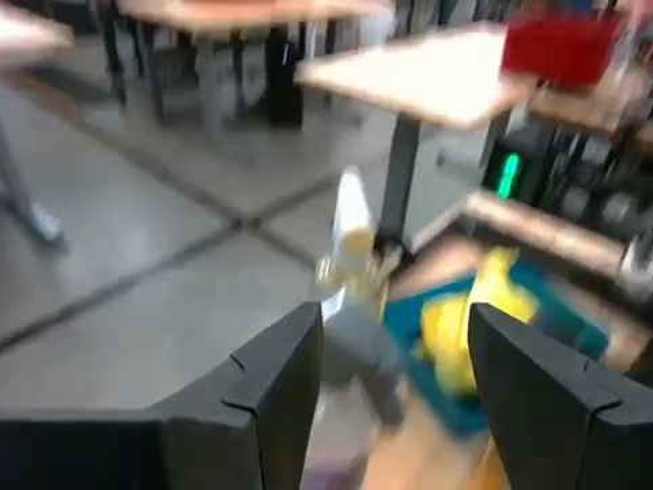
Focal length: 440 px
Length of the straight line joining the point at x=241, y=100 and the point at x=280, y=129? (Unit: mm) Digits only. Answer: 714
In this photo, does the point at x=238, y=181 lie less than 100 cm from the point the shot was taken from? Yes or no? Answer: No
